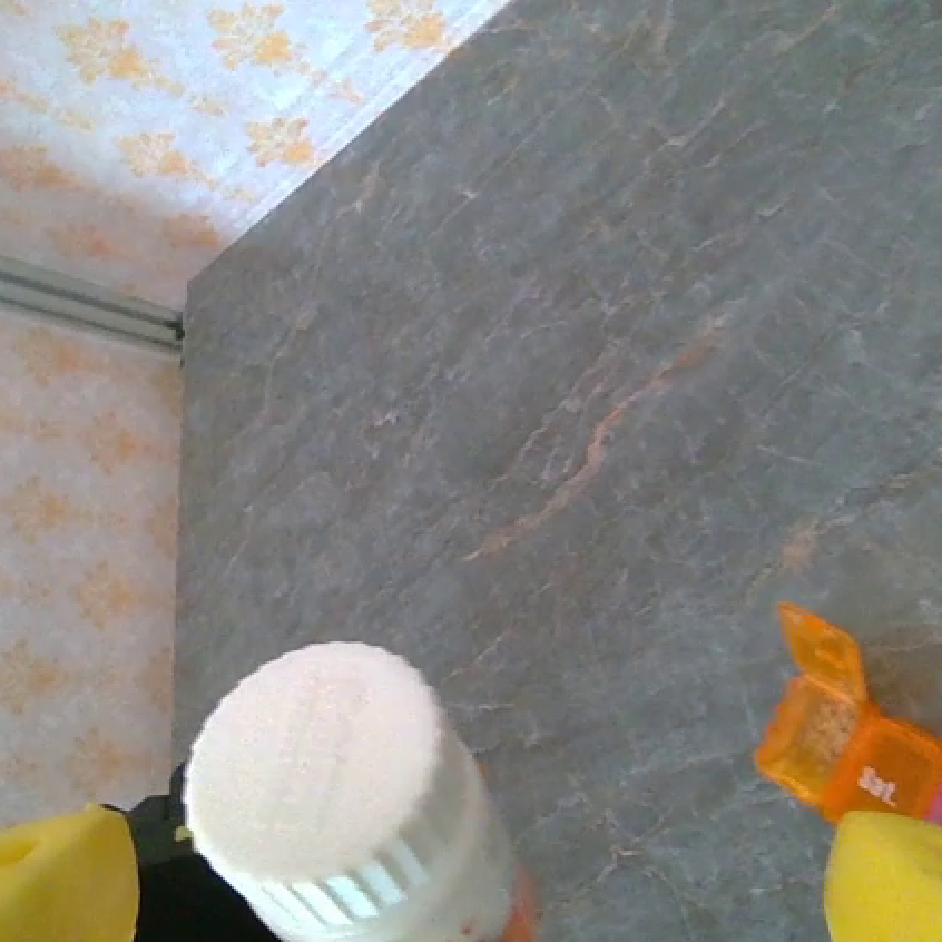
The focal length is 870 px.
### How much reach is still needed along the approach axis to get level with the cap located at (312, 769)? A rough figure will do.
About 3 cm

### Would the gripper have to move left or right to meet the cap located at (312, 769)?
Left

